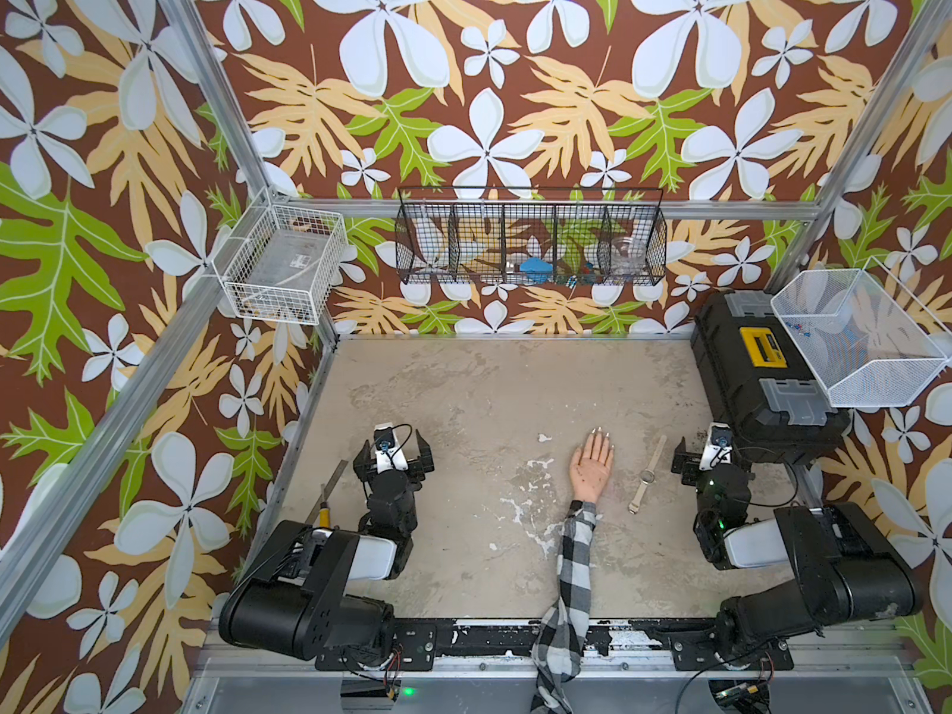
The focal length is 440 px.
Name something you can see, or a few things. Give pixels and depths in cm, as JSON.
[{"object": "white wire basket", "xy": [279, 265], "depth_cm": 86.6}, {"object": "black wire basket with compartments", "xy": [488, 235], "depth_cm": 100.1}, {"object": "white mesh basket", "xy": [867, 341], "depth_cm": 83.5}, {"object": "black yellow tool case", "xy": [767, 404], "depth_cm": 86.9}, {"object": "aluminium frame rail back", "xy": [383, 202], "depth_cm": 94.9}]
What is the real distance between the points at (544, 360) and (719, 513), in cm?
61.0
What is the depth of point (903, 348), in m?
0.76
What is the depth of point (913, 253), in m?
0.74
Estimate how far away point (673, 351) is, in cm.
120.0
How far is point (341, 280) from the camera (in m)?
1.13
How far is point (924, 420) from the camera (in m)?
0.71
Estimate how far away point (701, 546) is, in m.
0.73
